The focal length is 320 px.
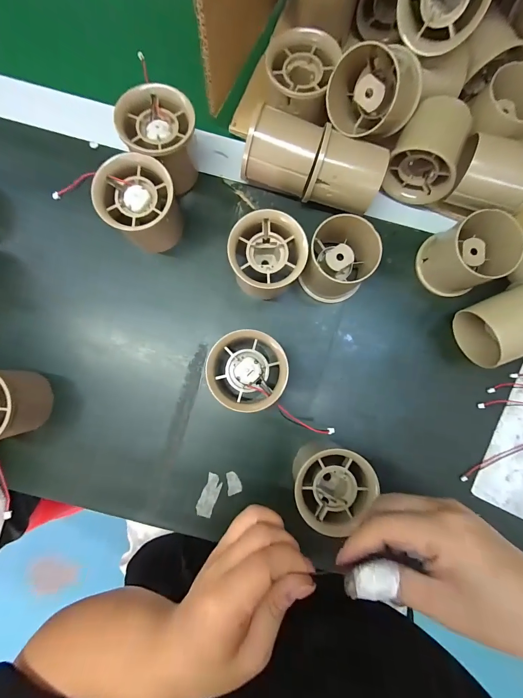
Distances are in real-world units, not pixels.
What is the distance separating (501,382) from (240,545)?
244mm

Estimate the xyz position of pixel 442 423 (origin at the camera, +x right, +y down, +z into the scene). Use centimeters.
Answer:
(15.5, 6.4, 27.1)

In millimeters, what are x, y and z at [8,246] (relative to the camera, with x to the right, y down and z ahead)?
(-225, -91, 282)

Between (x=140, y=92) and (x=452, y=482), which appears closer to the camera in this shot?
(x=140, y=92)

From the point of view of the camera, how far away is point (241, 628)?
15.8cm

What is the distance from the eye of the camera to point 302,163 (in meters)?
0.241

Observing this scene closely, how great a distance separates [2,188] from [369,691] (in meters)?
0.533

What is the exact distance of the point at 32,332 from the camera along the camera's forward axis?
284mm

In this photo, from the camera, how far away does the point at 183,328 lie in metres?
0.345

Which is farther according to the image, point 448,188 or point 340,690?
point 340,690

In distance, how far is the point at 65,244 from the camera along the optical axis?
0.295 m

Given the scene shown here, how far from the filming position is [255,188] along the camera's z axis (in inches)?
10.93

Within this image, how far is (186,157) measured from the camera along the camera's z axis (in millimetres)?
252

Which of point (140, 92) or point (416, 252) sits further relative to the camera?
point (416, 252)

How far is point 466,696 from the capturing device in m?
0.227

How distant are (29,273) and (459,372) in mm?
391

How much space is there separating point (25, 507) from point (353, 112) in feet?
2.207

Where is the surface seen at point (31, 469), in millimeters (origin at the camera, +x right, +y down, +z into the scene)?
(-180, 94, 247)

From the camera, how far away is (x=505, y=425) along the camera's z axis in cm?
26.7

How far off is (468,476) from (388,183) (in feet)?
0.835

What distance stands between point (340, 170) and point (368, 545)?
0.244 m
